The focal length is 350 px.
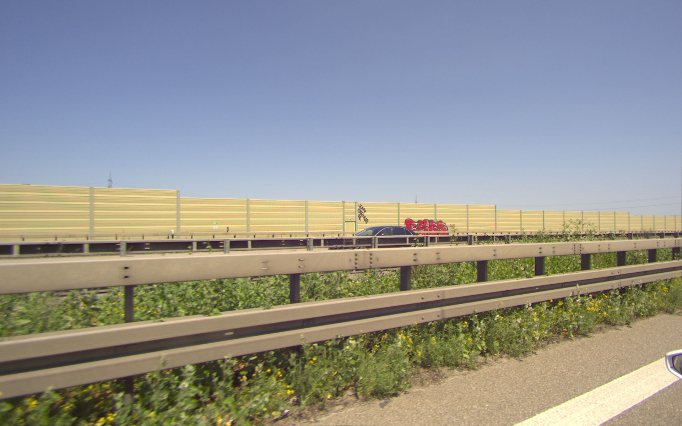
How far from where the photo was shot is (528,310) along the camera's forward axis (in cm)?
420

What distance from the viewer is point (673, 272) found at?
686cm

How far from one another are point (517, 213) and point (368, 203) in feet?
76.1

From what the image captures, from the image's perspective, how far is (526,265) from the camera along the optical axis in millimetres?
6357

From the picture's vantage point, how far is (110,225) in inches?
900

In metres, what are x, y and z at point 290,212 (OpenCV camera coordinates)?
(-4.45, -0.26, 29.21)

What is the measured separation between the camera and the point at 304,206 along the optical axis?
29.8 m

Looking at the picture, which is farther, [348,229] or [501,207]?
[501,207]

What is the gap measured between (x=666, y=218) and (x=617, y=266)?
87.1 meters

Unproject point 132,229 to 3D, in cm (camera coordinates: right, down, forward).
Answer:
(-1416, 92, 2346)

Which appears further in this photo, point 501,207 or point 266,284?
point 501,207

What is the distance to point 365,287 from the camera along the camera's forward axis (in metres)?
4.07

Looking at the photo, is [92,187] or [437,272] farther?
[92,187]

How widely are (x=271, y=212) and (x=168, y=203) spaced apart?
750 centimetres

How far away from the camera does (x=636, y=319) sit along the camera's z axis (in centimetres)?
528

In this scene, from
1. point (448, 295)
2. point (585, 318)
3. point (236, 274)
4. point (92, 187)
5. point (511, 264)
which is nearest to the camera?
point (236, 274)

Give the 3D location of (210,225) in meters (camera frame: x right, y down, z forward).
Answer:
(-9.91, 0.69, 26.10)

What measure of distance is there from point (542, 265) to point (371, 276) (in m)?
3.13

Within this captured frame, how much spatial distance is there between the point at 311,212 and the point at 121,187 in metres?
13.9

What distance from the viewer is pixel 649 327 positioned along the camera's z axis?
16.0ft

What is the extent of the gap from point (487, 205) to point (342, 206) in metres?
20.1

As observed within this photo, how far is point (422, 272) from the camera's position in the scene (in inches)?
246

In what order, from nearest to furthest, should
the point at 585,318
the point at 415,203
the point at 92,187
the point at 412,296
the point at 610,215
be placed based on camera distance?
1. the point at 412,296
2. the point at 585,318
3. the point at 92,187
4. the point at 415,203
5. the point at 610,215
